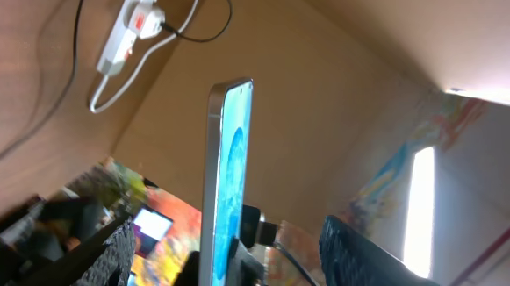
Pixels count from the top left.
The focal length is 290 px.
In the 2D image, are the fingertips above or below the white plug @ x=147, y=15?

Below

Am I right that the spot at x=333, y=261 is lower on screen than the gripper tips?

Yes

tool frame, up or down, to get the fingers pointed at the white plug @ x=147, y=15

Up

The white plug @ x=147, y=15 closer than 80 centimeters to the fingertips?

Yes

